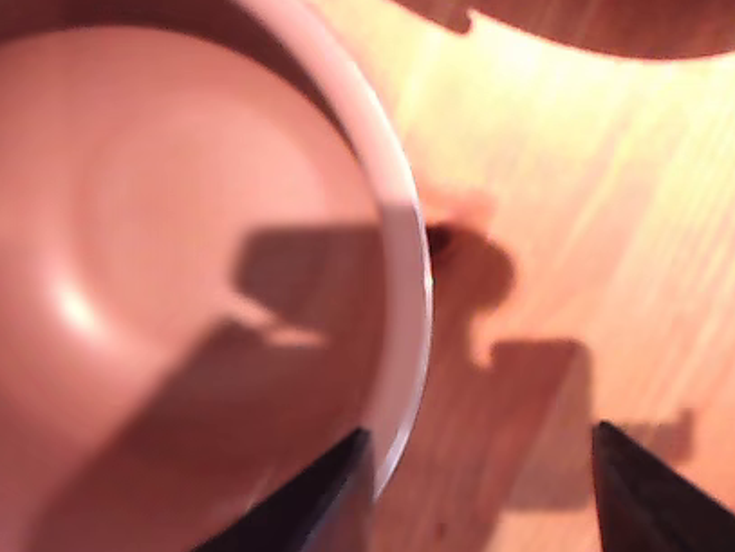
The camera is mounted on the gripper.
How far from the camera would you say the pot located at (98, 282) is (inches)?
11.8 in
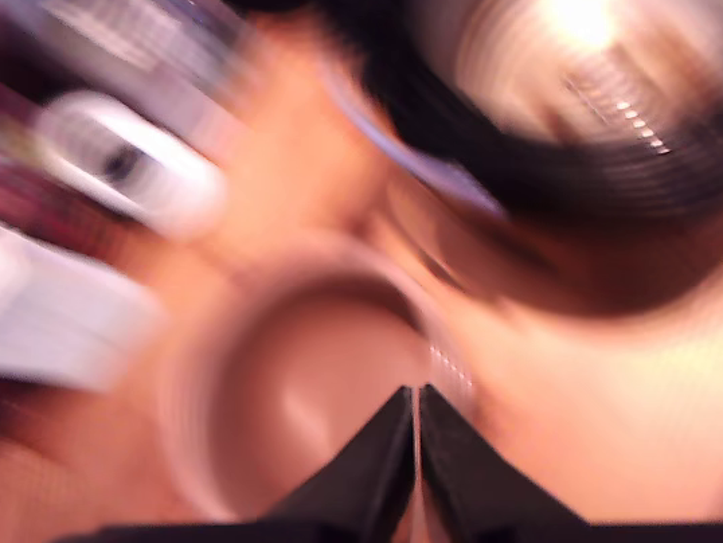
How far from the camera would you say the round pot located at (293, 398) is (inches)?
17.8 in
